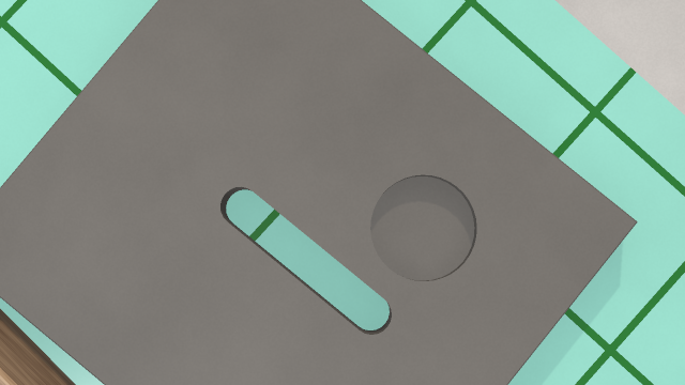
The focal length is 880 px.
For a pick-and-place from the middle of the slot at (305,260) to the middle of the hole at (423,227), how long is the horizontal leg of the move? 0.040 metres.
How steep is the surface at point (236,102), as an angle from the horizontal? 0°.
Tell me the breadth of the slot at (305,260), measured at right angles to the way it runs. 0.013 metres.
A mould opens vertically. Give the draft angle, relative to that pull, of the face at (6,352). 0°.
